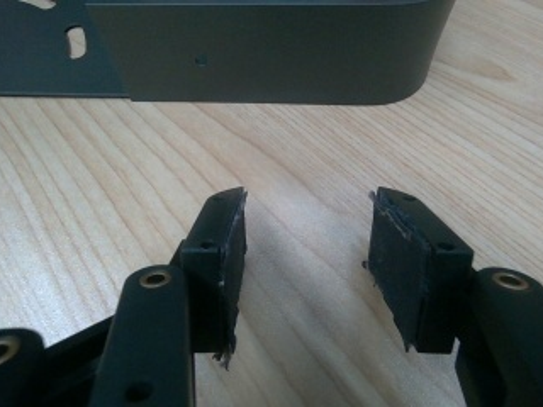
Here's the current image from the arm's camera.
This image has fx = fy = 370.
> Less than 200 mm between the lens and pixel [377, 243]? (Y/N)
Y
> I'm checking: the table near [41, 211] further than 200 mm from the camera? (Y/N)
N
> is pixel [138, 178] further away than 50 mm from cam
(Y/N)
Y
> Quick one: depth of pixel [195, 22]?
approximately 117 mm
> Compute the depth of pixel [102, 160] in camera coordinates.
approximately 134 mm
